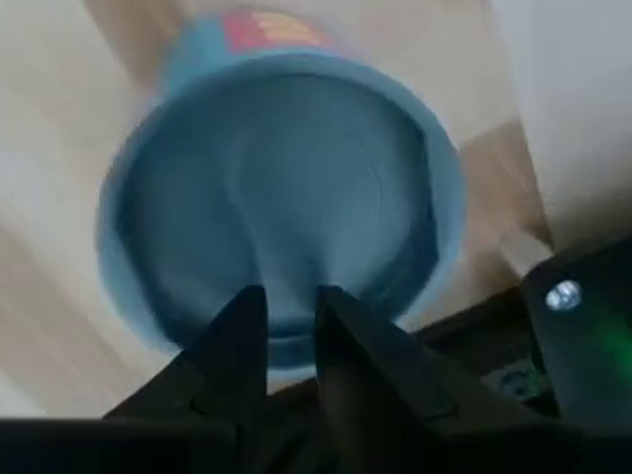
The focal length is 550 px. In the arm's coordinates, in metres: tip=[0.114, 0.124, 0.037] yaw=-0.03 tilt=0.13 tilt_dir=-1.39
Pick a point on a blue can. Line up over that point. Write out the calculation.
Blue can: at (275, 188)
Where the gripper would land: (292, 304)
Offset right in the picture ≈ -0.004 m
Offset up in the picture ≈ 0.023 m
Picture right, in the arm's axes = (cos(yaw), sin(yaw)) = (cos(-0.03), sin(-0.03)) = (1.000, -0.030)
Picture up, in the arm's axes = (-sin(yaw), cos(yaw)) = (0.030, 1.000)
Move = offset right * picture right + offset up * picture up = -0.004 * (1.000, -0.030) + 0.023 * (0.030, 1.000) = (-0.003, 0.023) m
Goal = tip + move = (0.114, 0.124) + (-0.003, 0.023) = (0.111, 0.147) m
Distance to move = sqrt((-0.003)^2 + 0.023^2) = 0.023 m
Lined up before moving (within 0.02 m)? 0.023 >= 0.02, so no
